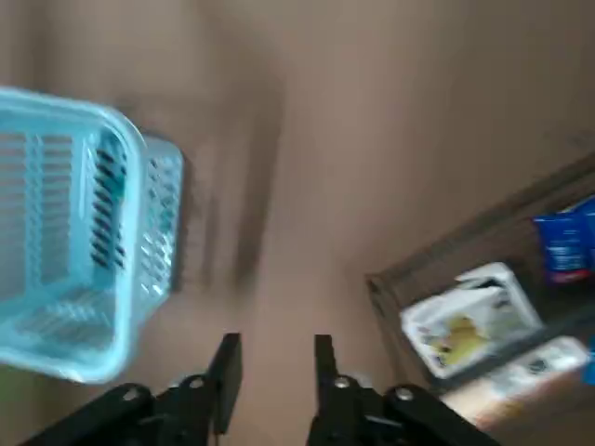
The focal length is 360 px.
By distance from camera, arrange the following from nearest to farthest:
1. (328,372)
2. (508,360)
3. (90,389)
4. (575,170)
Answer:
1. (328,372)
2. (508,360)
3. (575,170)
4. (90,389)

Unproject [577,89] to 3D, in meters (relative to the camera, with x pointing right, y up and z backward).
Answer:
(0.354, 0.172, -0.454)

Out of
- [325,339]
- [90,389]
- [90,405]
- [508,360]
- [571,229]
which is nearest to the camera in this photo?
[90,405]

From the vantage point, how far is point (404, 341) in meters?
0.54

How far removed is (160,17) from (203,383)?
0.56 meters

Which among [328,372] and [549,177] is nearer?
[328,372]

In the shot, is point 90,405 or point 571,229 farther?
point 571,229

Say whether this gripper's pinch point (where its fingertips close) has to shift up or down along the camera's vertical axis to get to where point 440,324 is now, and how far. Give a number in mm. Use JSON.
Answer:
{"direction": "down", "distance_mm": 79}

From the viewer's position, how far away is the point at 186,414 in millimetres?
90

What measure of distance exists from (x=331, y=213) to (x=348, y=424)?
0.45 m

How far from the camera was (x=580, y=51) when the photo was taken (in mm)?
446

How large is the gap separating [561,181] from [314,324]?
40.1 centimetres

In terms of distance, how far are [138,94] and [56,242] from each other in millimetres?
259

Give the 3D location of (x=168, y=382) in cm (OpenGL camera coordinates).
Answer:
(-22.9, -27.8, -63.0)

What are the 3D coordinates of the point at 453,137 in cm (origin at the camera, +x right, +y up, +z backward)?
(20.9, 11.8, -48.6)

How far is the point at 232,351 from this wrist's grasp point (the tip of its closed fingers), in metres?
0.03

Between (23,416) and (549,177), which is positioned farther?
(23,416)

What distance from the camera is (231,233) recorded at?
0.56m

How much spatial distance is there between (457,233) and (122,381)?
62.2cm

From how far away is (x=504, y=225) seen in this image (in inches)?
19.56

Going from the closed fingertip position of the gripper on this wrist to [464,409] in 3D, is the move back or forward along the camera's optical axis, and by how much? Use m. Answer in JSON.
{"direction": "forward", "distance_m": 0.194}

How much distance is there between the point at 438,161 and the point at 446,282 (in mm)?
176

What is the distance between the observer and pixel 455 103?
47.7cm

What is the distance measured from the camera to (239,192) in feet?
1.78

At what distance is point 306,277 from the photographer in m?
0.56

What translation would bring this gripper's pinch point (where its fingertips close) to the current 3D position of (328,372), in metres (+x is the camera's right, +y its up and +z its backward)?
(0.018, 0.006, 0.037)

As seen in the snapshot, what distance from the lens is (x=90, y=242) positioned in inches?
23.14
